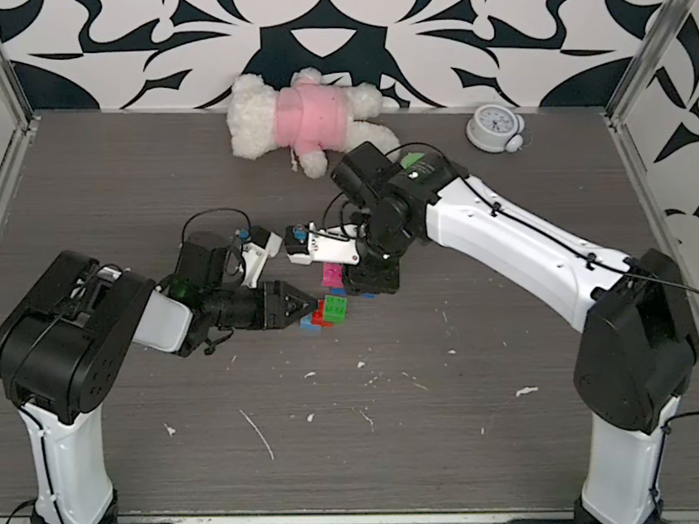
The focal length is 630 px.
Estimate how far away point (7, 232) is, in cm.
106.4
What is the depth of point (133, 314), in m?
0.55
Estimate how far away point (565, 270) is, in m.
0.52
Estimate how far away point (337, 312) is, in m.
0.91
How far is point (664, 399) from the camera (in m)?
0.52
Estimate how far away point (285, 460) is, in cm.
83.1
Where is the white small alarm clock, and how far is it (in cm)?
(497, 128), 116.0 cm
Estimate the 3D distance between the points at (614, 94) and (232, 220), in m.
0.87
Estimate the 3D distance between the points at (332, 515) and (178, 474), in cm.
20.8
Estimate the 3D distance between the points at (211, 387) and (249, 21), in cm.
62.1
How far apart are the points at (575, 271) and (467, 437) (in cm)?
42.9
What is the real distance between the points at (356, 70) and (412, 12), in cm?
15.6
